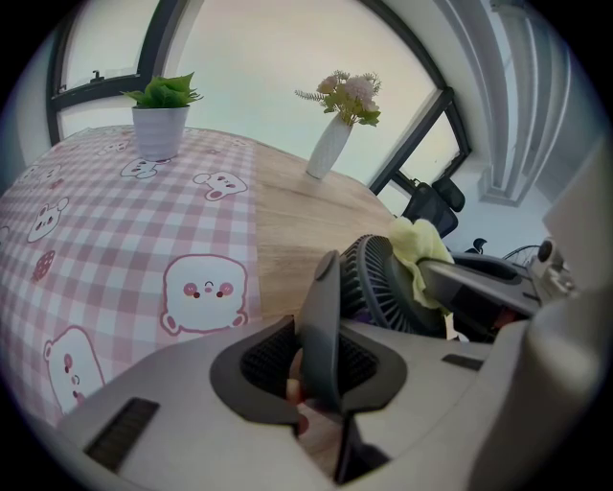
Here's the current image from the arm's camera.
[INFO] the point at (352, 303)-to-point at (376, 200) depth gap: 0.515 metres
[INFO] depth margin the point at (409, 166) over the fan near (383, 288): 0.972 metres
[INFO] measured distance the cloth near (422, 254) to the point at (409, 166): 1.514 metres
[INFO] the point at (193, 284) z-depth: 0.111 metres
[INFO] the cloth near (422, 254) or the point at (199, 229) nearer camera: the cloth near (422, 254)
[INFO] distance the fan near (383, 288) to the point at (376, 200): 0.627 metres
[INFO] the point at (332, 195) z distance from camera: 0.392 metres
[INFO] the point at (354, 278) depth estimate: 0.111 metres
